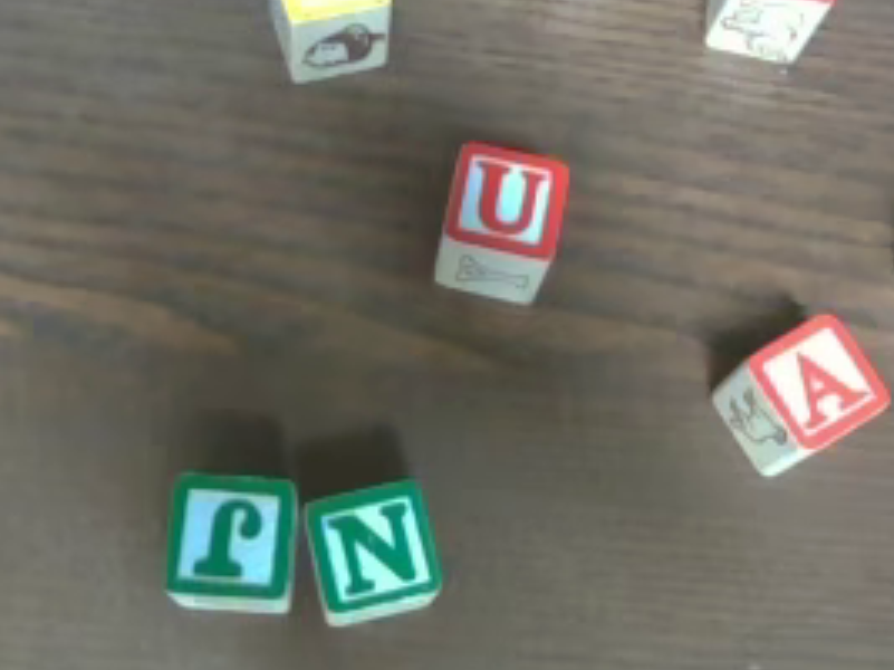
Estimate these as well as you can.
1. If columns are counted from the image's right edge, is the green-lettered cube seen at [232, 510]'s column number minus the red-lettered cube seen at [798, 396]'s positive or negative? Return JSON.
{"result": "positive"}
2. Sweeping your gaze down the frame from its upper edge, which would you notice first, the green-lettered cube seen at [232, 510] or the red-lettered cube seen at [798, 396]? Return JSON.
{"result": "the red-lettered cube"}
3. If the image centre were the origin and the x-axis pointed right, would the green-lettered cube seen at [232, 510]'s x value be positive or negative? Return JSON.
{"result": "negative"}
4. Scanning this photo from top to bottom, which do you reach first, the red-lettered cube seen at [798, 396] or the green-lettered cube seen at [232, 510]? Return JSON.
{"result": "the red-lettered cube"}
